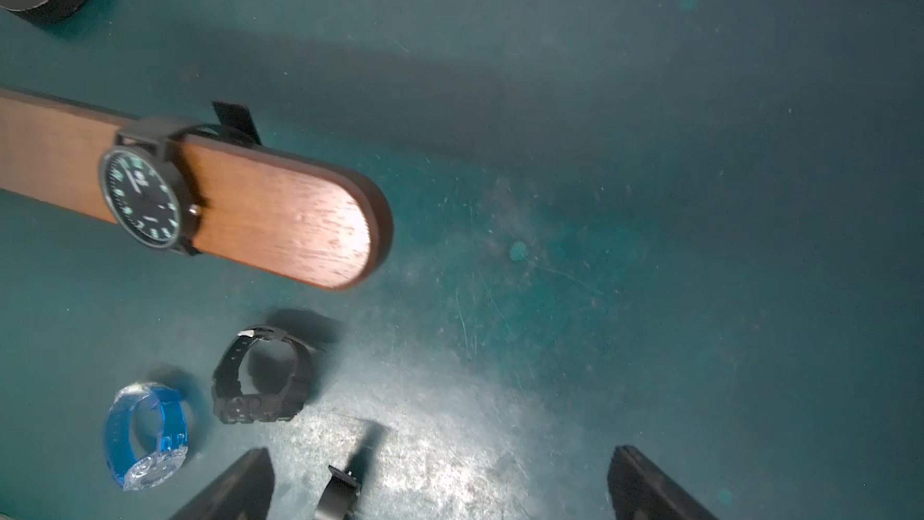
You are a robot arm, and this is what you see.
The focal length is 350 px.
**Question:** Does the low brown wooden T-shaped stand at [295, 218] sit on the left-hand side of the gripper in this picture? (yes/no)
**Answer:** Yes

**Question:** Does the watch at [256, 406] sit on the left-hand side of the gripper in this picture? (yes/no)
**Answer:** Yes

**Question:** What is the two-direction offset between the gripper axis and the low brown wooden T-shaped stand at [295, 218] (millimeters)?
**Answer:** Left by 57 mm; up by 43 mm

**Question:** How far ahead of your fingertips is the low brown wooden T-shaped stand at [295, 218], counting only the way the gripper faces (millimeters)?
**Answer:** 70 mm

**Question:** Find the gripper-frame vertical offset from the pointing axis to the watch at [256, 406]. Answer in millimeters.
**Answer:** Down by 104 mm

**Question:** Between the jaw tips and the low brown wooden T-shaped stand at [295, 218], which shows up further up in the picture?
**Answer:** The low brown wooden T-shaped stand at [295, 218]

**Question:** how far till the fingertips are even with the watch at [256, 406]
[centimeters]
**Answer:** 11.8 cm

